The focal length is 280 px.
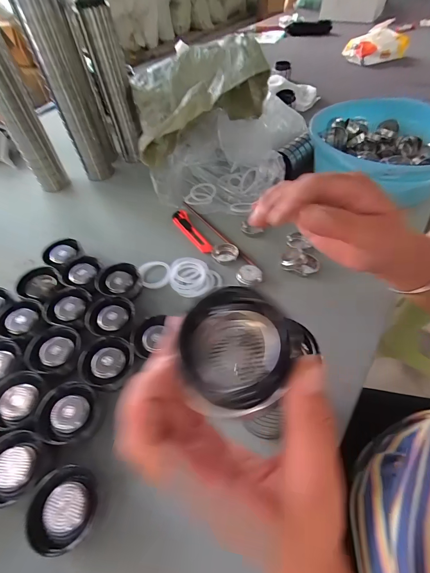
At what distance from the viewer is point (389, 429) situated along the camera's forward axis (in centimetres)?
36.9

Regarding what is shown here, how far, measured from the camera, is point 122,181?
70.2 centimetres

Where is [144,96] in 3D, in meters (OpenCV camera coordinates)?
(-0.162, -0.433, 0.635)

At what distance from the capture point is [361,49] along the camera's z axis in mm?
1058

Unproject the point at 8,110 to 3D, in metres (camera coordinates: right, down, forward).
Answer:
(-0.414, -0.353, 0.558)

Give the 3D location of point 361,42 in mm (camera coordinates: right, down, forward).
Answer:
(546, -915, 1043)

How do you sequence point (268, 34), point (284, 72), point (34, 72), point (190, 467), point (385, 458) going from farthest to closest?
1. point (268, 34)
2. point (284, 72)
3. point (34, 72)
4. point (385, 458)
5. point (190, 467)

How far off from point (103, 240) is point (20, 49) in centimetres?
38.7

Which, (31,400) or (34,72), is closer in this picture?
(31,400)

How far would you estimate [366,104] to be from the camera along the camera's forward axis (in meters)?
0.598

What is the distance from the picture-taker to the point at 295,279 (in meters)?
0.462

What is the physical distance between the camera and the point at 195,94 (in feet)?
1.682

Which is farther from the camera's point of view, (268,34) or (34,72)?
(268,34)

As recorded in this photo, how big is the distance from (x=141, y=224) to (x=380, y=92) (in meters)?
1.136

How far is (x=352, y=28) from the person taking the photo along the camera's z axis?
1.521m

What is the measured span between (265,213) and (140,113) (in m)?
0.630

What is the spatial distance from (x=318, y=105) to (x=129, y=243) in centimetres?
70.9

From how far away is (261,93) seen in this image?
0.522m

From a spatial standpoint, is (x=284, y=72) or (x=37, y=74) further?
(x=284, y=72)

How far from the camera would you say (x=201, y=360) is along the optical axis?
0.483 feet

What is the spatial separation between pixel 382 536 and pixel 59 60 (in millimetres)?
854

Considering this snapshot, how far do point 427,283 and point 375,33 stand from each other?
1292 mm

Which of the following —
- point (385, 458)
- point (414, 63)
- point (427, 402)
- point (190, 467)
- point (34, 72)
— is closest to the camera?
point (190, 467)
